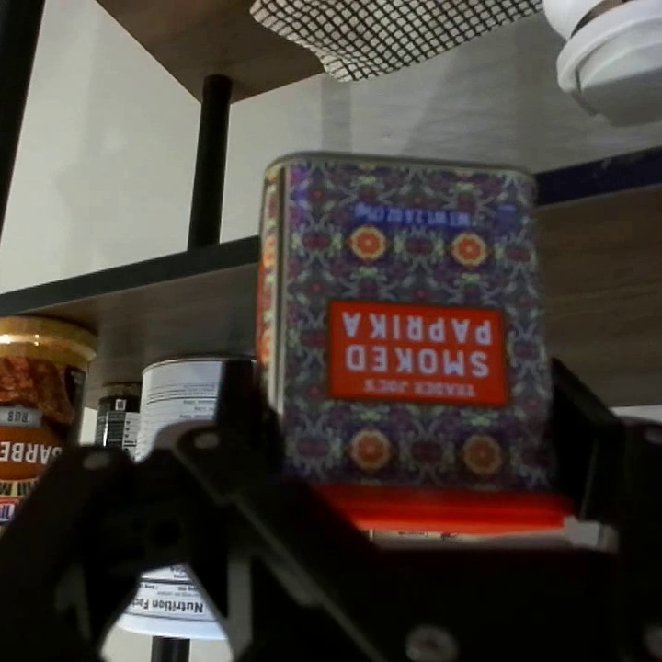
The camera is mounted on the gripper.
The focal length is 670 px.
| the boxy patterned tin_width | 5.7 cm |
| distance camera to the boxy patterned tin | 13.0 cm |
